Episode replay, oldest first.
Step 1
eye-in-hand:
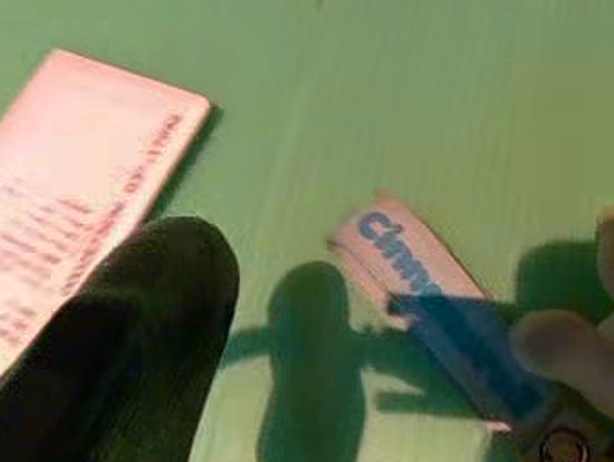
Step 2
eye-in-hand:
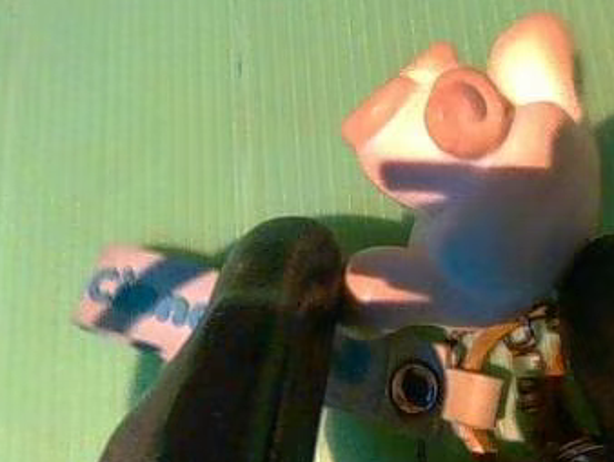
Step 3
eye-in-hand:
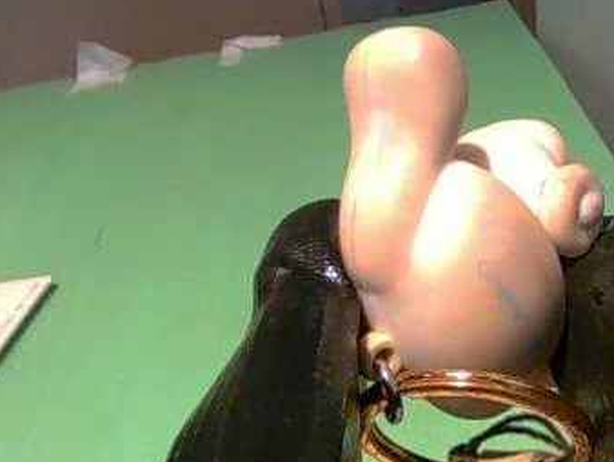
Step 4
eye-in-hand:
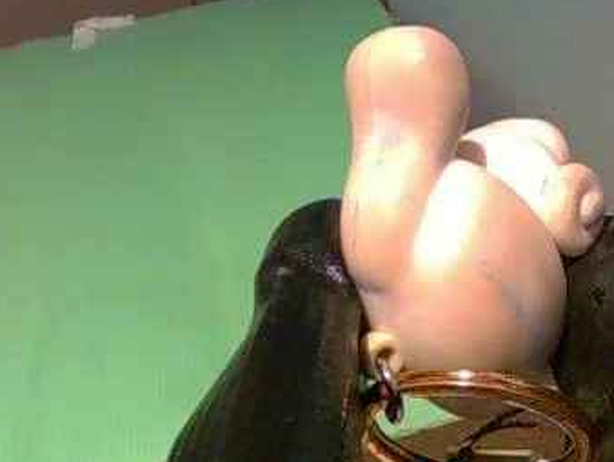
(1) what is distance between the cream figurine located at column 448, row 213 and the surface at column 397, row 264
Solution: 0.8 cm
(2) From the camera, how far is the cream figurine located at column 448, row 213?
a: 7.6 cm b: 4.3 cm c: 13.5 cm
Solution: a
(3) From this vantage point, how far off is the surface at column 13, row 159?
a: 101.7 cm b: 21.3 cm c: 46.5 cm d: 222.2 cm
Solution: c
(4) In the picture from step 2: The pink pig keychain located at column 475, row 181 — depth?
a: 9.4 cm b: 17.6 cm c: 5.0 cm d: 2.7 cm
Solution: a
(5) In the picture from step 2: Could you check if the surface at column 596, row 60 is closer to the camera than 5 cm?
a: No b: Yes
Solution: a
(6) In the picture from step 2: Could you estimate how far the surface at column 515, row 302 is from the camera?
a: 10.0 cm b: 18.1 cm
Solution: a
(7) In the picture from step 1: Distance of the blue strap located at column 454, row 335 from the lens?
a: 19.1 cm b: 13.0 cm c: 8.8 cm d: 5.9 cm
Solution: b
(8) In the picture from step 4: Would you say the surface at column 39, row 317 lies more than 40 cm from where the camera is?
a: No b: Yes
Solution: a
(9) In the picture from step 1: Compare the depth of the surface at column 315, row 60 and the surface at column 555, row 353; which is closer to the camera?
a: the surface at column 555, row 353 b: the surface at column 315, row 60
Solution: a
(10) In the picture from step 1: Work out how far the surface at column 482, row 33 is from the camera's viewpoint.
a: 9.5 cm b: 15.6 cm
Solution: b
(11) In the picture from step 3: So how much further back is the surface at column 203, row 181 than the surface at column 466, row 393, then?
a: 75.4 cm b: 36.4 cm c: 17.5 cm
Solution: b
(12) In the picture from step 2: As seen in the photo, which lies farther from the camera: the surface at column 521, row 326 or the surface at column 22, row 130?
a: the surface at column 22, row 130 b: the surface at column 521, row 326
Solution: a
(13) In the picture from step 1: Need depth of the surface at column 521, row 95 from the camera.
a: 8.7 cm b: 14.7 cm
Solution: b
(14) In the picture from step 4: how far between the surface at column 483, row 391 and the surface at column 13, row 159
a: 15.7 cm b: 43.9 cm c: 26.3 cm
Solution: b
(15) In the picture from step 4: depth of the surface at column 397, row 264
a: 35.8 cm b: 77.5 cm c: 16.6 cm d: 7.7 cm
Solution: d
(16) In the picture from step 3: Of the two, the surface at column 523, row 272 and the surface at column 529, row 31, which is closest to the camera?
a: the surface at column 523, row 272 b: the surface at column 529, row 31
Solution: a
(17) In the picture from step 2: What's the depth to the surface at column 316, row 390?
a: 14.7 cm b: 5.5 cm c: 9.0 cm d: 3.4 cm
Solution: c
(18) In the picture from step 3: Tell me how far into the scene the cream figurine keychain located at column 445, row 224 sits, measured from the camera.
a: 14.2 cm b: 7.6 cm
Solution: b
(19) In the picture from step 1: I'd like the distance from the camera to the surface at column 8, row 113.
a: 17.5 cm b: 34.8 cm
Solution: a
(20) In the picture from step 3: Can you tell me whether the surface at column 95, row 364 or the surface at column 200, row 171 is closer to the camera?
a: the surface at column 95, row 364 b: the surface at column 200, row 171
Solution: a
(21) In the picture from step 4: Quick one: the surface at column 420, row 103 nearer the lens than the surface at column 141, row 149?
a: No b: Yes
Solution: b
